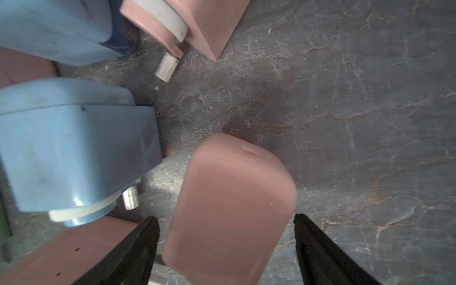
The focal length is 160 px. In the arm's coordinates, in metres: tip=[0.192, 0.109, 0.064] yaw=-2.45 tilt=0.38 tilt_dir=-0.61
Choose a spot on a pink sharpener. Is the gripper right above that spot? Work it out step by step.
Pink sharpener: pixel (234, 202)
Where the gripper would land: (225, 229)
Error right in the picture ≈ 0.006 m
Error up in the picture ≈ 0.023 m
Picture right, in the arm's axes = (cos(yaw), sin(yaw)) = (cos(-2.45), sin(-2.45)) = (-0.770, -0.638)
Picture up, in the arm's axes = (-sin(yaw), cos(yaw)) = (0.638, -0.770)
Move = error right × picture right + error up × picture up = 0.006 × (-0.770, -0.638) + 0.023 × (0.638, -0.770) = (0.010, -0.022) m
Goal = tip + move = (0.192, 0.109) + (0.010, -0.022) = (0.202, 0.087) m
Length of the move = √(0.010² + (-0.022)²) = 0.024 m
Lined up (within 0.02 m)? 0.024 ≥ 0.02, so no
